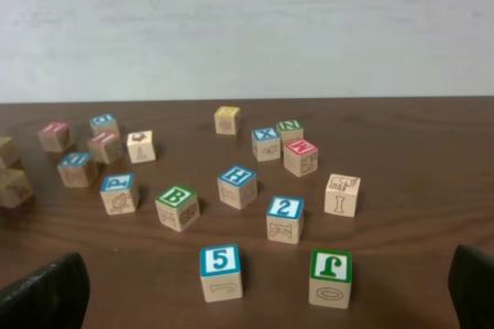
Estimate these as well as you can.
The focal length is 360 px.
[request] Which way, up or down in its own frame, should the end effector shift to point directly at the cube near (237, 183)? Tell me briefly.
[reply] You'd move down.
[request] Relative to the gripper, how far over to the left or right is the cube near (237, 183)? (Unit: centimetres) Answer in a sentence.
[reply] In the left-right direction, the cube near (237, 183) is displaced from the claw by 2.6 centimetres left.
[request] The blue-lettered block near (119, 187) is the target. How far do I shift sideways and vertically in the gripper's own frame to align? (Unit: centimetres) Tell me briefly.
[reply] Shift 14.6 centimetres left and 11.0 centimetres down.
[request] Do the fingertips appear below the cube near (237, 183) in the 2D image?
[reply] Yes.
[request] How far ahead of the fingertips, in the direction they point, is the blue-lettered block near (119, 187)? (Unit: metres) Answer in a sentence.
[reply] Only counting the approach direction, the blue-lettered block near (119, 187) is forward of the fingertip plane by 0.241 metres.
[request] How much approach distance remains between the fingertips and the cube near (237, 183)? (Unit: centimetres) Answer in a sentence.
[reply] Ignoring sideways offset, the cube near (237, 183) is ahead of the fingertips along the gripper's axis by 24.2 centimetres.
